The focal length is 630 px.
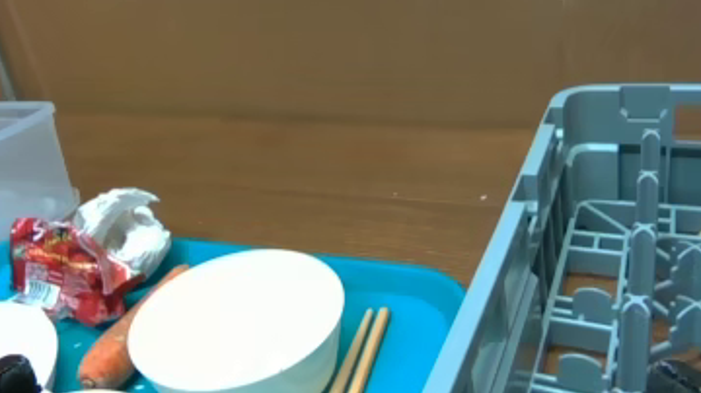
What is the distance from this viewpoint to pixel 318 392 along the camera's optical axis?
1.113ft

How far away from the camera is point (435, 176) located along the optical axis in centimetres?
57.5

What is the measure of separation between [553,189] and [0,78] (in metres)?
0.947

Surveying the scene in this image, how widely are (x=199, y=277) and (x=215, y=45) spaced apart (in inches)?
17.30

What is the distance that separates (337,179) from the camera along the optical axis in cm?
59.6

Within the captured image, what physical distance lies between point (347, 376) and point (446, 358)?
145 millimetres

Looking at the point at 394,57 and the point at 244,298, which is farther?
the point at 394,57

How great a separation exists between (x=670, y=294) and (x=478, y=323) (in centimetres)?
19.0

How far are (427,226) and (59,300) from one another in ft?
0.916

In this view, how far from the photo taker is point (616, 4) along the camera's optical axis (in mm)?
542

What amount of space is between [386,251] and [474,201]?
0.095 meters

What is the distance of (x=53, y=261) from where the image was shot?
0.462 m

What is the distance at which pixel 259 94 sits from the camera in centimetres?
76.1

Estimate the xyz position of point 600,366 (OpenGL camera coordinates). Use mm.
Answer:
(132, -90, -340)

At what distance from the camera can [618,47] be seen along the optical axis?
559 mm

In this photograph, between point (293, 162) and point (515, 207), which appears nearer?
point (515, 207)

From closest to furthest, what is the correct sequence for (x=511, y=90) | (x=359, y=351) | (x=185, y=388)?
1. (x=185, y=388)
2. (x=359, y=351)
3. (x=511, y=90)

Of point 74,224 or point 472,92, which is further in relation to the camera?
point 472,92

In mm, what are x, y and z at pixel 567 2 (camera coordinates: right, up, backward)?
(194, 173, -558)

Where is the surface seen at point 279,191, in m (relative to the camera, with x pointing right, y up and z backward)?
(-0.067, 0.005, -0.594)

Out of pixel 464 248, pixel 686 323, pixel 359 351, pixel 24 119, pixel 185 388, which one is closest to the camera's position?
pixel 185 388

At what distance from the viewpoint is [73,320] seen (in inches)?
17.76

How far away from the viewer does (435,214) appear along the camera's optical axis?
1.682ft
